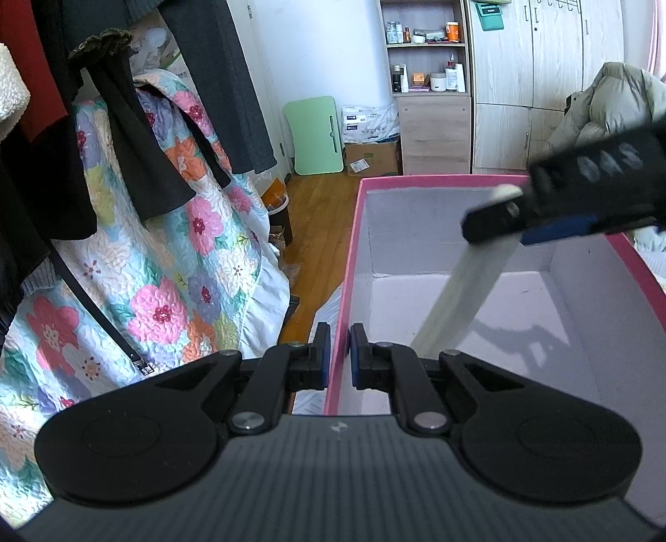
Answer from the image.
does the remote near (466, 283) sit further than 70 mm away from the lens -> Yes.
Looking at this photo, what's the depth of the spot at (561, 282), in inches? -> 10.0 in.
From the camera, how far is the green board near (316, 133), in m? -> 2.189 m.
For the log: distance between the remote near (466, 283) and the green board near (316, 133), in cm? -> 226.1 cm.
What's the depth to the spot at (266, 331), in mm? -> 1045 mm.
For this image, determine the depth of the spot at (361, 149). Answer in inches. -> 80.6 in.
